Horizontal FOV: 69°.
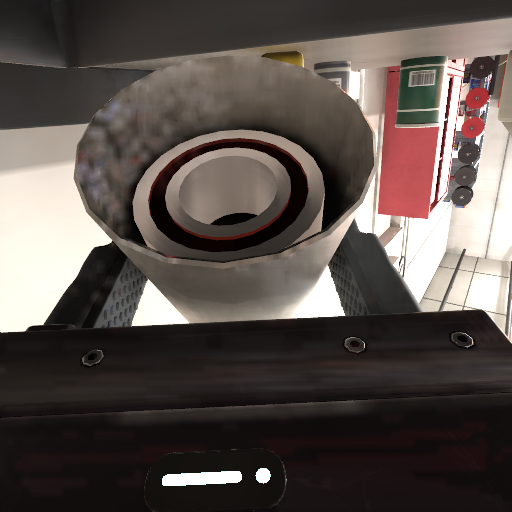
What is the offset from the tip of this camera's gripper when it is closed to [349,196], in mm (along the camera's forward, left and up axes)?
(-50, -37, 5)

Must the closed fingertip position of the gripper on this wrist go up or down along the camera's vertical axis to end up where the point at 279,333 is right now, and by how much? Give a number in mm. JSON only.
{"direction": "down", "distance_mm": 29}

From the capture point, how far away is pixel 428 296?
5.171m

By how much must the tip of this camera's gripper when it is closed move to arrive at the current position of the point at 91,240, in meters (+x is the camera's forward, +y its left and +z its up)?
(0.605, 0.334, 0.019)

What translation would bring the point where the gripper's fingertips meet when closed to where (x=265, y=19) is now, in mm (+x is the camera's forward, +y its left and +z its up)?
(6, -12, 95)

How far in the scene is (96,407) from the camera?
0.063m

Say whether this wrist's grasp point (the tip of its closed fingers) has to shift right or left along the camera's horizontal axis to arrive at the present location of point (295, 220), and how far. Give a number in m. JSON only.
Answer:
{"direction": "right", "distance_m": 0.020}

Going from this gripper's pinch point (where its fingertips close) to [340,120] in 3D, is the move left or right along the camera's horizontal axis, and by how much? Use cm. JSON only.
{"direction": "right", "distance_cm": 3.5}

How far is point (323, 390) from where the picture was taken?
0.063 m

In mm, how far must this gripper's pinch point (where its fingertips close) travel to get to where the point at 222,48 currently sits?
90

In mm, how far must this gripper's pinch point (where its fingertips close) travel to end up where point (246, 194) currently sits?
19

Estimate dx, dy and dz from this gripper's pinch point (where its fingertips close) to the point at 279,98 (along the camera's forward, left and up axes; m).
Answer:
(-0.032, -0.016, 0.043)

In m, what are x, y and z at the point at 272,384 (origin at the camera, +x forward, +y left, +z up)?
(0.064, -0.003, -0.022)

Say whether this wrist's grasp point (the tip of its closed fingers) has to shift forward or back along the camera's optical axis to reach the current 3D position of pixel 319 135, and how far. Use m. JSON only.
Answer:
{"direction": "back", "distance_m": 0.033}

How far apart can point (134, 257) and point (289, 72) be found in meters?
0.081

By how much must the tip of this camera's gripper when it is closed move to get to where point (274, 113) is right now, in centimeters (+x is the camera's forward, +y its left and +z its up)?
(-2.6, -1.5, 3.9)

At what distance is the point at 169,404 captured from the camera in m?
0.063

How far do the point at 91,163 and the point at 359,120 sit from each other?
0.079 metres

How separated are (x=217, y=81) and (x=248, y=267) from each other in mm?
80

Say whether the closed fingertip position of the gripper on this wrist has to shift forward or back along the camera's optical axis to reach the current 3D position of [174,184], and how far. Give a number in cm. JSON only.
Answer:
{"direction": "back", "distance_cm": 3.6}
